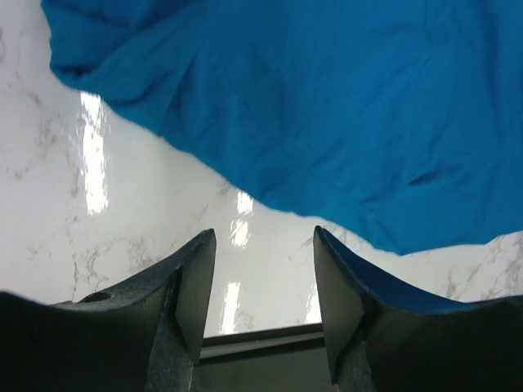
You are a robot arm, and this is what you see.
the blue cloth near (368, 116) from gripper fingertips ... 6 in
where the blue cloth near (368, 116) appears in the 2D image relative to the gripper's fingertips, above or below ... above
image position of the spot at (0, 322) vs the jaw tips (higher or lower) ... lower
